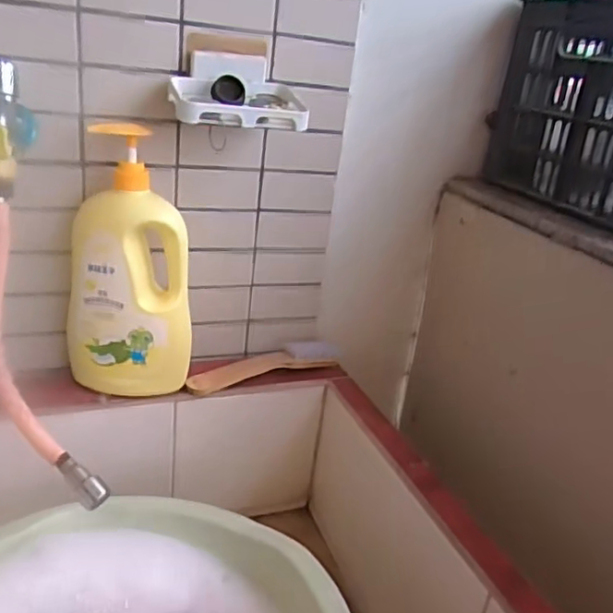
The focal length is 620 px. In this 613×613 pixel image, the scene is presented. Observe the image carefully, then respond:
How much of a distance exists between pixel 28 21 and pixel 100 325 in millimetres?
298

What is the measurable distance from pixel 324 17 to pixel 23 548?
595 mm

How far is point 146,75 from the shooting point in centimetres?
62.0

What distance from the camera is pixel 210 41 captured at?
633 mm

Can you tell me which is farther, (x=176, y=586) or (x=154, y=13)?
(x=154, y=13)

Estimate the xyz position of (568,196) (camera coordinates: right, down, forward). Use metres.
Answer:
(0.299, -0.126, 0.702)

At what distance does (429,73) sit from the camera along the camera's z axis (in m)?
0.748

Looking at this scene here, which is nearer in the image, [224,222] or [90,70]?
[90,70]

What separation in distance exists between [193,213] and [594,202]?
0.448m

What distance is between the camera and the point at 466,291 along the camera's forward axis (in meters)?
0.799

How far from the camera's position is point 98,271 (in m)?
0.633

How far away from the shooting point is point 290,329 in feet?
2.670

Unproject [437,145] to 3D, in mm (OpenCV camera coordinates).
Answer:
(169, -209, 797)

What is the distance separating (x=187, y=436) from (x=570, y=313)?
0.447m

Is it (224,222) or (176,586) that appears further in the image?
(224,222)

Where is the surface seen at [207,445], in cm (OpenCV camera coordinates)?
(-12.3, 17.2, 76.0)

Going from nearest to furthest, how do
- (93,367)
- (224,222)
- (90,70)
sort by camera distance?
(90,70) → (93,367) → (224,222)

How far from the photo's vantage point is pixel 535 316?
2.240ft

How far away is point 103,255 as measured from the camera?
628 millimetres

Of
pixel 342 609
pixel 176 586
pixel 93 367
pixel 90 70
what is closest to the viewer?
pixel 342 609

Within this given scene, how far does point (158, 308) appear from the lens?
0.652 metres

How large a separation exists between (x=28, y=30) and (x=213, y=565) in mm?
521

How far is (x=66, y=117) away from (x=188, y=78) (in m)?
0.127
